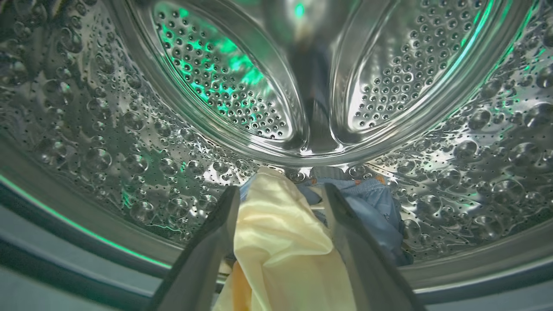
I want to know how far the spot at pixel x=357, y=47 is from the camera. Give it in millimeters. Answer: roughly 246 millimeters
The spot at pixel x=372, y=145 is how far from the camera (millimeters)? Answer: roughly 302 millimeters
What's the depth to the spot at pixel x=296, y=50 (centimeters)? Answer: roughly 25.0 centimeters
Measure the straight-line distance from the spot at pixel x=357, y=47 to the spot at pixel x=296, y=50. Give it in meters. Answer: roughly 0.071 meters
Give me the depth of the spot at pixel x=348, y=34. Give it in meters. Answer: roughly 0.234 meters
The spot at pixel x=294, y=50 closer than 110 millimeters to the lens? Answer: nope
